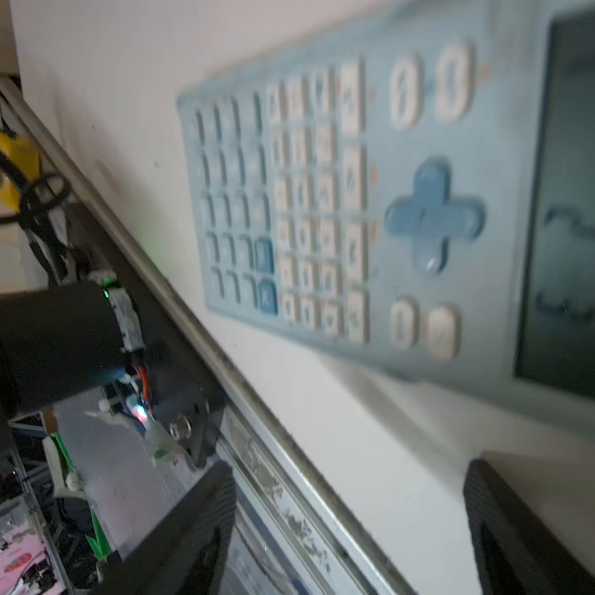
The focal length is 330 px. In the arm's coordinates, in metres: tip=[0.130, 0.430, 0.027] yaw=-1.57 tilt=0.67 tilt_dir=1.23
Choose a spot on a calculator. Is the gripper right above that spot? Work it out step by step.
Calculator: at (430, 205)
Where the gripper would land: (382, 444)
Gap right in the image ≈ 0.016 m
Gap up in the image ≈ 0.072 m
Image right, in the arm's axes = (cos(yaw), sin(yaw)) = (cos(-1.57), sin(-1.57)) = (0.001, -1.000)
Image up, in the arm's axes = (-sin(yaw), cos(yaw)) = (1.000, 0.001)
Move = gap right · image right + gap up · image up = 0.016 · (0.001, -1.000) + 0.072 · (1.000, 0.001) = (0.072, -0.016) m
New position = tip + move = (0.130, 0.430) + (0.072, -0.016) = (0.202, 0.414) m
Length of the move = √(0.072² + (-0.016)²) = 0.074 m
Lined up (within 0.02 m)? 0.074 ≥ 0.02, so no
